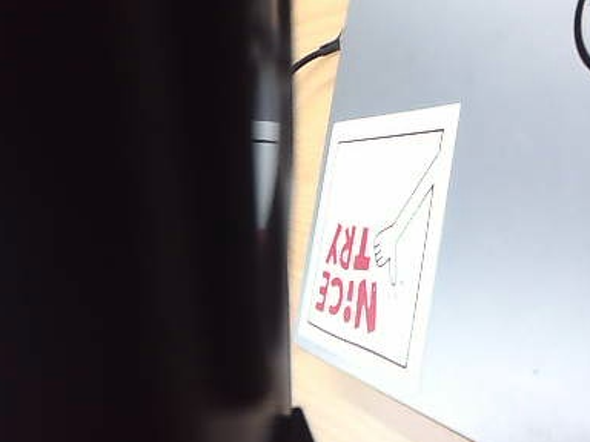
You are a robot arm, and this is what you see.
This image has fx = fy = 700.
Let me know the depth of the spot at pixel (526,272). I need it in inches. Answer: 7.0 inches.
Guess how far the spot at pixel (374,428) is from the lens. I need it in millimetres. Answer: 270 millimetres.
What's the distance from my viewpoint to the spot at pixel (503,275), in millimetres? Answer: 186 millimetres.
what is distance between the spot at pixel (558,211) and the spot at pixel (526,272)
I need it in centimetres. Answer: 1.8 centimetres.
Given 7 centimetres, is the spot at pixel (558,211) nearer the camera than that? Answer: No.
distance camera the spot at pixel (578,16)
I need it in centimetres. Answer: 17.4 centimetres.
